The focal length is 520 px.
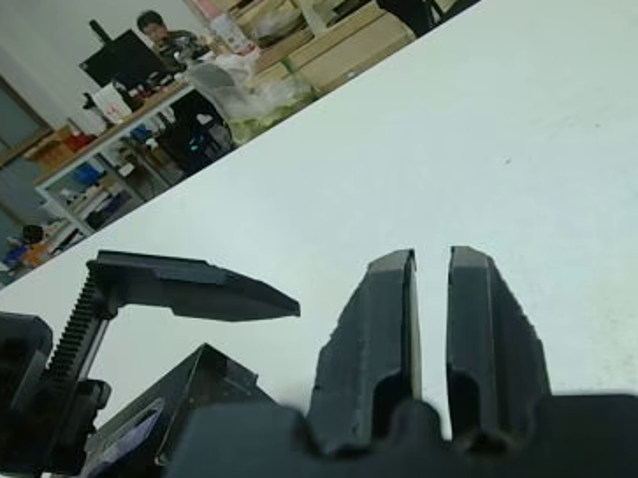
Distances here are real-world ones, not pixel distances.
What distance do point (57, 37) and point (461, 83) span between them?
16.865 ft

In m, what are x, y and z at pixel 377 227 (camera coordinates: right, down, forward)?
(0.035, -0.007, 0.315)

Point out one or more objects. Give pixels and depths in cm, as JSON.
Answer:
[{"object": "person", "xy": [155, 30], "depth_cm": 374.5}]

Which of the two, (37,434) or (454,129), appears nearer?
(37,434)

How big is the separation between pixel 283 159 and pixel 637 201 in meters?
0.42

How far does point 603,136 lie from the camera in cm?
23.8

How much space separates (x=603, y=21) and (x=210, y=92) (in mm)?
2573

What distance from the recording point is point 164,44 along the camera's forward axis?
370.2 centimetres

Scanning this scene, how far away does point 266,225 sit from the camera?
439 mm

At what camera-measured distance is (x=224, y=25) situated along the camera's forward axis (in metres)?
3.21

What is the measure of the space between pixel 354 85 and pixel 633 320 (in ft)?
1.77

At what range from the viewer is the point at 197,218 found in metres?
0.58

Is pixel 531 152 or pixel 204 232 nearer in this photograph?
pixel 531 152

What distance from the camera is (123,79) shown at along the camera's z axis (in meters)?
3.84

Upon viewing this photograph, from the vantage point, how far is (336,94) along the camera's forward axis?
660 millimetres

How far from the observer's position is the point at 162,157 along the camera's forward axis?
4772mm

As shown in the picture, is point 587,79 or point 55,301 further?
point 55,301

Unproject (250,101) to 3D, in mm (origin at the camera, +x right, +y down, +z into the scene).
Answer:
(-313, -658, 2707)
